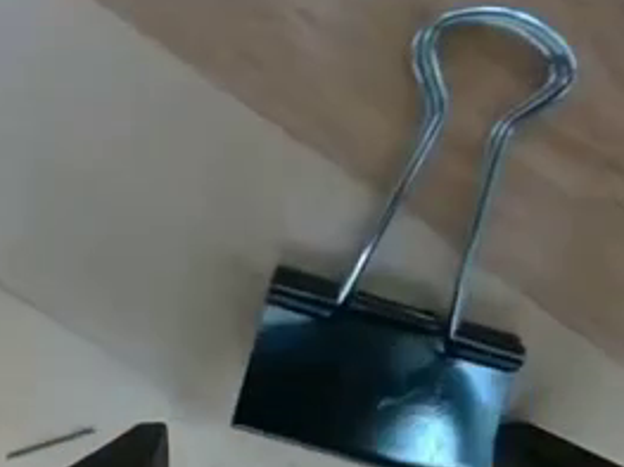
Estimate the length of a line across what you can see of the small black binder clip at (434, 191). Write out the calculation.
True size ≈ 5.6 cm
Opposite edges: (357, 458), (488, 7)
Apparent size = √((488 − 357)² + (458 − 7)²) = 470 px
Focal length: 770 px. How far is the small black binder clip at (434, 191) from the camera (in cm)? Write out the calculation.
Distance = focal length × true size / apparent size = 770 × 5.6 / 470 = 9.2 cm
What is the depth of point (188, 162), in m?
0.090
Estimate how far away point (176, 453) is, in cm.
11.7
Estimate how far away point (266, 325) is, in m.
0.097
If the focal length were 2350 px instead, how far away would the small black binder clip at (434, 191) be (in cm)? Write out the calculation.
Distance = focal length × true size / apparent size = 2350 × 5.6 / 470 = 28.0 cm
